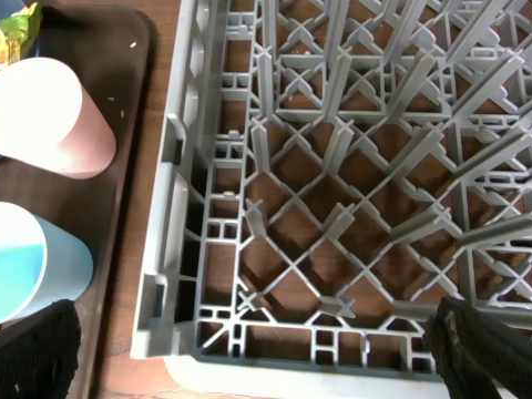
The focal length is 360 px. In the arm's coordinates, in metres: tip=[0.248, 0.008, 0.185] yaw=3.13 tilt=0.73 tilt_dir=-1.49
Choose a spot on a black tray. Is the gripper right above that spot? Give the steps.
Black tray: at (89, 33)
Spot straight below the gripper: (270, 317)
Gap right in the picture ≈ -0.182 m
Gap up in the picture ≈ 0.271 m
Picture right, in the arm's axes = (cos(yaw), sin(yaw)) = (cos(3.13), sin(3.13)) = (-1.000, 0.012)
Picture up, in the arm's axes = (-sin(yaw), cos(yaw)) = (-0.012, -1.000)
Move = gap right · picture right + gap up · picture up = -0.182 · (-1.000, 0.012) + 0.271 · (-0.012, -1.000) = (0.179, -0.273) m
New position = tip + move = (0.248, 0.008) + (0.179, -0.273) = (0.427, -0.265) m
Length of the move = √(0.179² + (-0.273)²) = 0.326 m
Lined up (within 0.02 m)? 0.326 ≥ 0.02, so no
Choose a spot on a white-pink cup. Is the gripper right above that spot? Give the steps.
White-pink cup: at (42, 123)
Spot straight below the gripper: (270, 317)
Gap right in the picture ≈ -0.170 m
Gap up in the picture ≈ 0.137 m
Picture right, in the arm's axes = (cos(yaw), sin(yaw)) = (cos(3.13), sin(3.13)) = (-1.000, 0.012)
Picture up, in the arm's axes = (-sin(yaw), cos(yaw)) = (-0.012, -1.000)
Move = gap right · picture right + gap up · picture up = -0.170 · (-1.000, 0.012) + 0.137 · (-0.012, -1.000) = (0.168, -0.139) m
New position = tip + move = (0.248, 0.008) + (0.168, -0.139) = (0.416, -0.131) m
Length of the move = √(0.168² + (-0.139)²) = 0.218 m
Lined up (within 0.02 m)? 0.218 ≥ 0.02, so no
